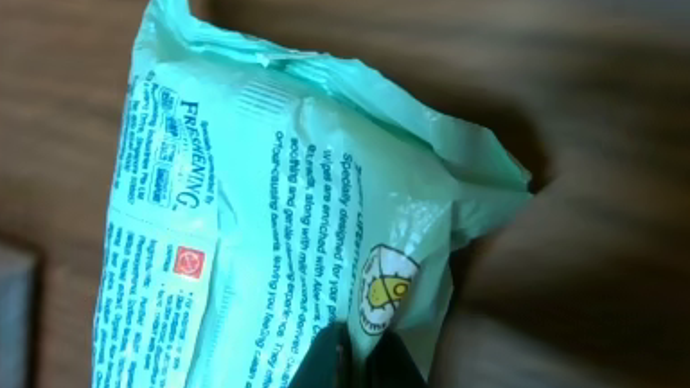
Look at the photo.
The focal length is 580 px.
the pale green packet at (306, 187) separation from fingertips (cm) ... 3.1
